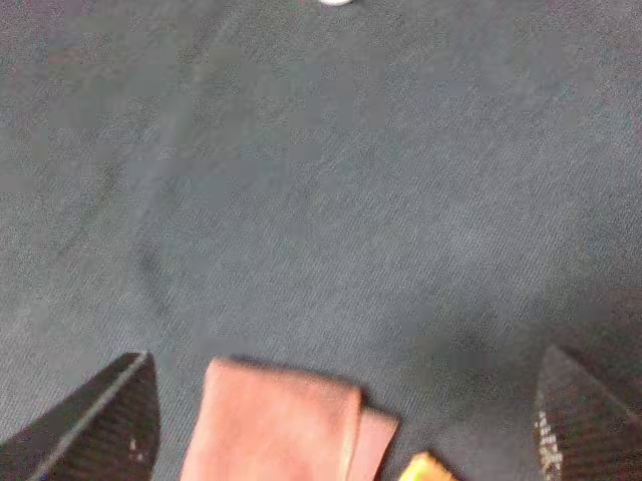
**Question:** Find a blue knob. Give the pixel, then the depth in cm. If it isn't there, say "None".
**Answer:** None

**Question:** How far does the spot at [455, 273] lie from the point of view of this shot, in cm?
**Answer:** 34.3

**Question:** I need to know if the brown cloth at pixel [281, 422] is closer than 44 cm to the camera. (Y/N)
If it isn't there, say "None".
**Answer:** Y

